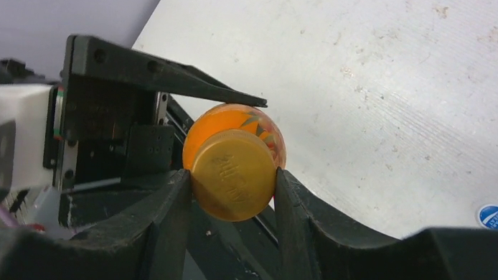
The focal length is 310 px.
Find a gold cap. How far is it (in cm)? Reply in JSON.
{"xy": [232, 170], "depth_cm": 13.4}
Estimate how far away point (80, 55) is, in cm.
16.6
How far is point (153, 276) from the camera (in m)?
0.079
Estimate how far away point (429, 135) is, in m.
0.377
